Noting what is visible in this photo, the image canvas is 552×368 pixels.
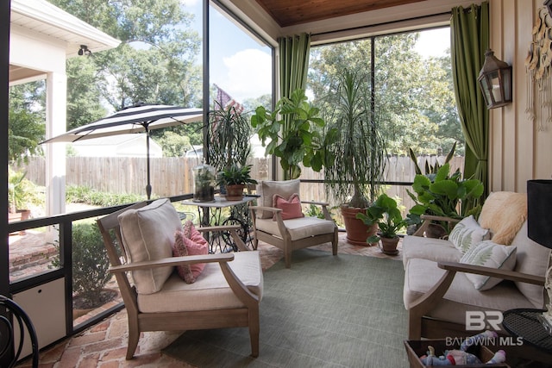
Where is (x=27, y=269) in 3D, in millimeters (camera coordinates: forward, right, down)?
(1868, -1569, 538)

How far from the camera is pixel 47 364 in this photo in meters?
1.75

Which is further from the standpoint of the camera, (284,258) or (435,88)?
(435,88)

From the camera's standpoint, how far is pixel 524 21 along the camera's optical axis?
2.62m

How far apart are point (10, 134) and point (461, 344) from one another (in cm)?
271

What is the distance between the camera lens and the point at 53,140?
1.94 m

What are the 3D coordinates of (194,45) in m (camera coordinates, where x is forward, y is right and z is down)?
(3.42, -0.94, -1.60)

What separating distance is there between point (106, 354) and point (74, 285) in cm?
62

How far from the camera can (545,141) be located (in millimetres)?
2268

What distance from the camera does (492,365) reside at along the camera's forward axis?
3.66 feet

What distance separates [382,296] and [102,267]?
2.36 m

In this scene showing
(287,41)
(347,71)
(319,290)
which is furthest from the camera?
(287,41)

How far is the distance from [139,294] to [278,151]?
2.94 meters

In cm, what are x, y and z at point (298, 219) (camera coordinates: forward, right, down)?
(377, 29, 45)

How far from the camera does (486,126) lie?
3883 mm

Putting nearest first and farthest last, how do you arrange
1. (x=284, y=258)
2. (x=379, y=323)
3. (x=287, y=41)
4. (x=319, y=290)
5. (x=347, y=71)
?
1. (x=379, y=323)
2. (x=319, y=290)
3. (x=284, y=258)
4. (x=347, y=71)
5. (x=287, y=41)

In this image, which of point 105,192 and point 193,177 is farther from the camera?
point 193,177

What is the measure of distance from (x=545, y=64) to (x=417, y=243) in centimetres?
164

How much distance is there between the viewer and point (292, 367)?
1.72 m

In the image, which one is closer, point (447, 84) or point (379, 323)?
point (379, 323)

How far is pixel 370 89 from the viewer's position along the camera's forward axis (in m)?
4.59

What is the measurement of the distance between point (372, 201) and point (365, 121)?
1.15m

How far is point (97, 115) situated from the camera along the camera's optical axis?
241 cm
